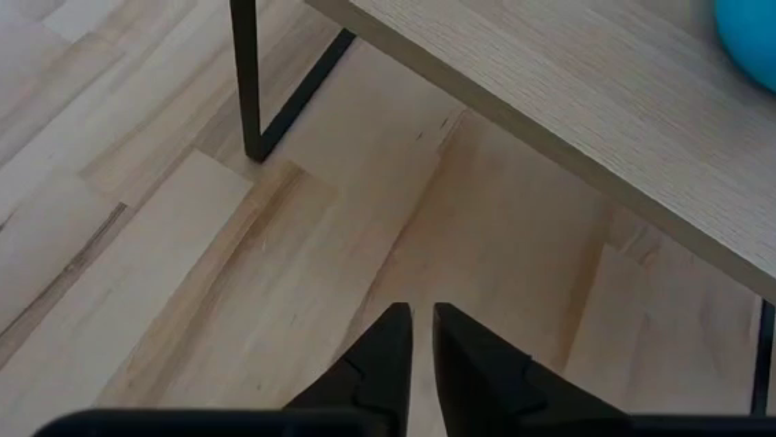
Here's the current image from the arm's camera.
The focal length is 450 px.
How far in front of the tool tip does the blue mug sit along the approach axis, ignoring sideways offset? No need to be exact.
Around 10 cm.

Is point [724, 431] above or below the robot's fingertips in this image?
Below.

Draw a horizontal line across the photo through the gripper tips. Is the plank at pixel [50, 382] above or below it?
Below.

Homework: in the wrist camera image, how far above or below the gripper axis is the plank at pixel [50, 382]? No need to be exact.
8 cm down.

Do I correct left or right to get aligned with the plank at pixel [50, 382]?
Left.

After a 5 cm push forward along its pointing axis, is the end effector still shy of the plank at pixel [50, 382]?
Yes.

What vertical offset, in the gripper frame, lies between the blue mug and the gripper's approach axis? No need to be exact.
8 cm up.

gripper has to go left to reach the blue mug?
No.

